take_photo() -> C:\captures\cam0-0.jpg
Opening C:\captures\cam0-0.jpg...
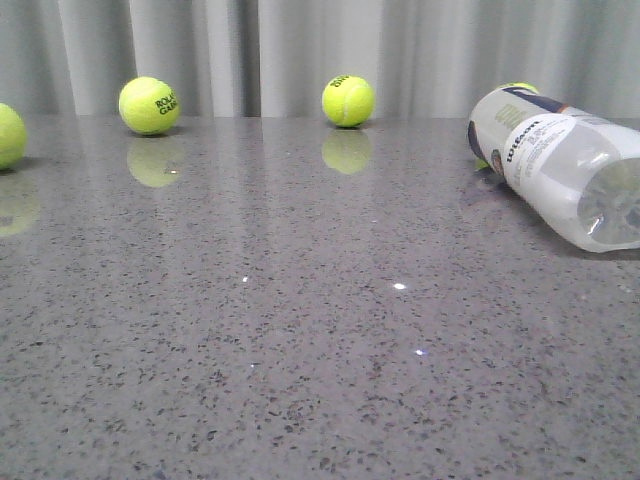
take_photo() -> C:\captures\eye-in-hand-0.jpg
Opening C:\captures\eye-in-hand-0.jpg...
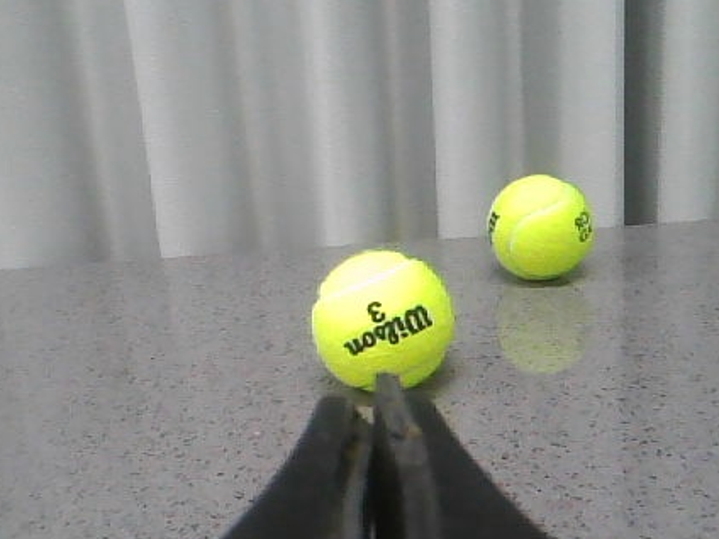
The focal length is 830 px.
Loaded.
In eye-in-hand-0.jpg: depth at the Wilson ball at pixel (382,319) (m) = 0.371
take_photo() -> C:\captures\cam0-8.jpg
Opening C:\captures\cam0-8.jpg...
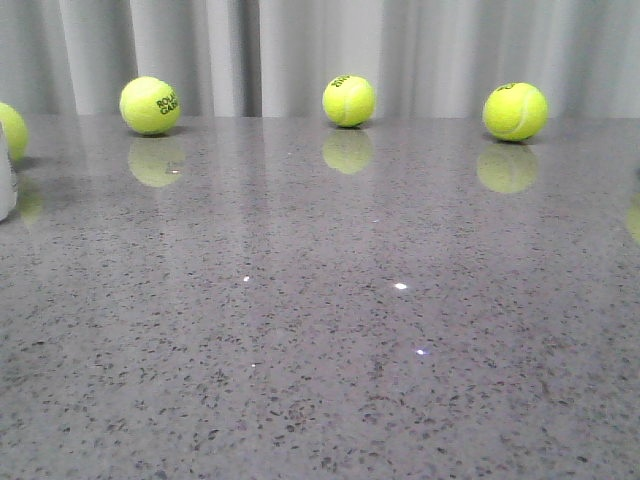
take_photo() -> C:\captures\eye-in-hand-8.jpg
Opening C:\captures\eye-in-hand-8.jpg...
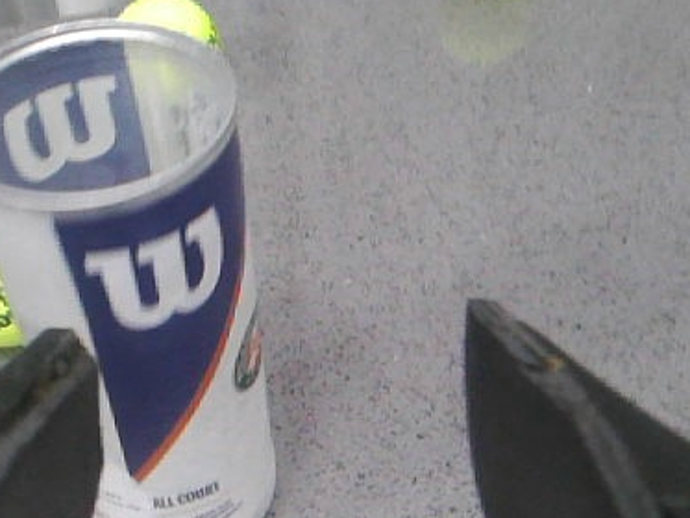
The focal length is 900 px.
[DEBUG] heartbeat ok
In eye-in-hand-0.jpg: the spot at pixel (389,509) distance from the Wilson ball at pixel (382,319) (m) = 0.268
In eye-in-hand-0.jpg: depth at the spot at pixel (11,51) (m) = 0.654
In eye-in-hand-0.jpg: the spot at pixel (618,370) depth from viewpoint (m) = 0.405
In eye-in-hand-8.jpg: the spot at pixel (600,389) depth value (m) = 0.098
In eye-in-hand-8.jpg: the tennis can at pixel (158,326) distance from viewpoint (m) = 0.238
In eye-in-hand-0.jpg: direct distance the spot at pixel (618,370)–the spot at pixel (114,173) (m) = 0.458
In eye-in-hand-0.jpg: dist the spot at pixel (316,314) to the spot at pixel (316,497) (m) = 0.304
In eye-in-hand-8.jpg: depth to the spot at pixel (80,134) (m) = 0.261
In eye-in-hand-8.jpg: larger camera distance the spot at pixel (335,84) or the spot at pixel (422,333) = spot at pixel (335,84)
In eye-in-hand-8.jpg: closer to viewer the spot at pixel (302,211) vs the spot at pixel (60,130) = spot at pixel (60,130)
